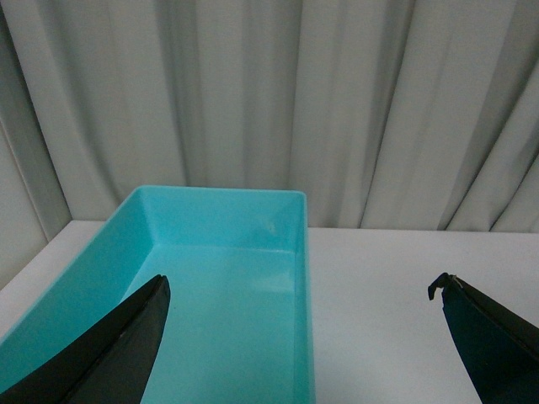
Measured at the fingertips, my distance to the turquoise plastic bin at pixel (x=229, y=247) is 41.7 centimeters.
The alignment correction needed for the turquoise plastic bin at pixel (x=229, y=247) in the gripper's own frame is 6.9 centimeters left and 24.0 centimeters down.
